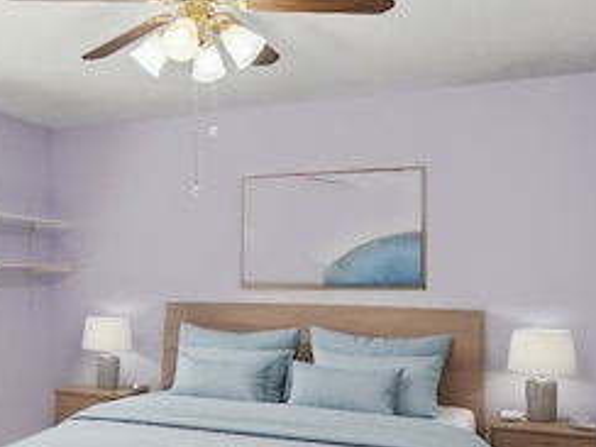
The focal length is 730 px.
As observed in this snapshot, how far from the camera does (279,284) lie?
464 cm

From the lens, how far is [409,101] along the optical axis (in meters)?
4.59

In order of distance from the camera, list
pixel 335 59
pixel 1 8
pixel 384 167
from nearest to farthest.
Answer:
1. pixel 1 8
2. pixel 335 59
3. pixel 384 167

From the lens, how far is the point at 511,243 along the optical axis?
4.42m

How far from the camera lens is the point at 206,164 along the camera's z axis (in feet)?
15.9

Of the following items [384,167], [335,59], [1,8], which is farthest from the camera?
[384,167]

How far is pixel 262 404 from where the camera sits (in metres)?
3.72

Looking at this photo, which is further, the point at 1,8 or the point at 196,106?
the point at 196,106

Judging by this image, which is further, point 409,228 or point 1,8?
point 409,228

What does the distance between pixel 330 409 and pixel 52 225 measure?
2352mm

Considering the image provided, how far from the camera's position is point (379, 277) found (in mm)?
4512

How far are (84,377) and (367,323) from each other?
201 centimetres

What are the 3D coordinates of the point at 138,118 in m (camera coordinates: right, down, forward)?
(-1.09, -0.70, 4.91)

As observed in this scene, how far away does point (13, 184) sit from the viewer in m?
4.64

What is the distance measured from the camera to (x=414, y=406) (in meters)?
3.80

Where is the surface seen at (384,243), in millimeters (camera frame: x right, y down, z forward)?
(473, 129, 4535)

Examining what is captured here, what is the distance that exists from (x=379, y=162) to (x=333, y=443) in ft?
6.56

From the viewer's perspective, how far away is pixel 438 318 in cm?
438

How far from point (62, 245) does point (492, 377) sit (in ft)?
9.50

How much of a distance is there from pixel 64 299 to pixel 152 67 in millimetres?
2909

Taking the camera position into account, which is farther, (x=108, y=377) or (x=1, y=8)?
(x=108, y=377)

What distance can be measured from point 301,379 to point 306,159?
1.46 m

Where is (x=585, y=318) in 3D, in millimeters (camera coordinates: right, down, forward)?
(1474, 529, 4308)
